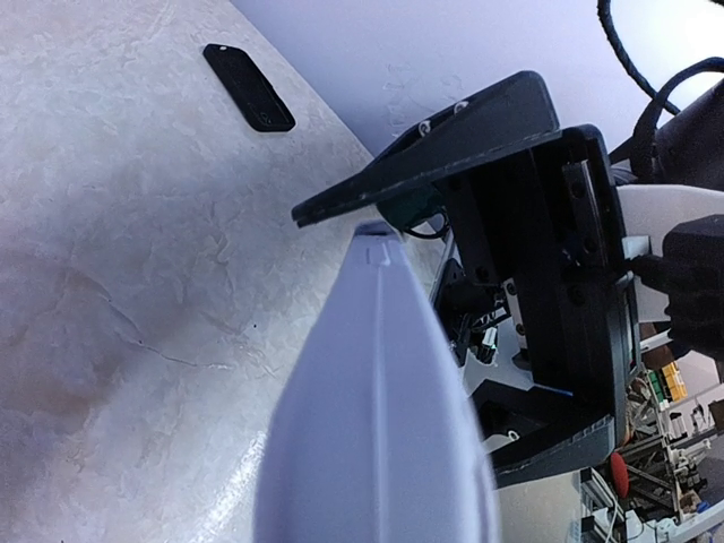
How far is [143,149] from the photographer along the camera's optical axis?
0.964 feet

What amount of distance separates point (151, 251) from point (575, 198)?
26.4cm

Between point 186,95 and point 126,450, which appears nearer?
point 126,450

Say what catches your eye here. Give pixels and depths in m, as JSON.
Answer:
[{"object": "small flat black slab", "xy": [249, 87], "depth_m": 0.444}]

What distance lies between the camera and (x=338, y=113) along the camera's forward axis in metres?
0.682

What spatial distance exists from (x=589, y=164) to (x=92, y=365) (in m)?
0.264

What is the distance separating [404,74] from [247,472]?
61.7cm

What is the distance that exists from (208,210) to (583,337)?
29.5cm

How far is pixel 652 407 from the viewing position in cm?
292.3

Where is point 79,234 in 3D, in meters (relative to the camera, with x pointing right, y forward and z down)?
(-0.191, 0.221, -0.025)

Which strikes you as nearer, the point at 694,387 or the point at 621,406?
the point at 621,406

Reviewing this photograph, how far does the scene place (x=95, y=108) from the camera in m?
0.270

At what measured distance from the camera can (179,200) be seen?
11.86 inches

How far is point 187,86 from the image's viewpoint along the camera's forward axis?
14.69 inches

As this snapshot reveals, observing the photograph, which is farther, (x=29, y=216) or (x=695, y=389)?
(x=695, y=389)

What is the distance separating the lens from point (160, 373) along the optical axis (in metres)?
0.224

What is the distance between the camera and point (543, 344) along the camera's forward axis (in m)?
0.148

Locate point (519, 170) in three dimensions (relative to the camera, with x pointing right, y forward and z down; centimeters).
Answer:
(5.6, 13.3, -3.6)
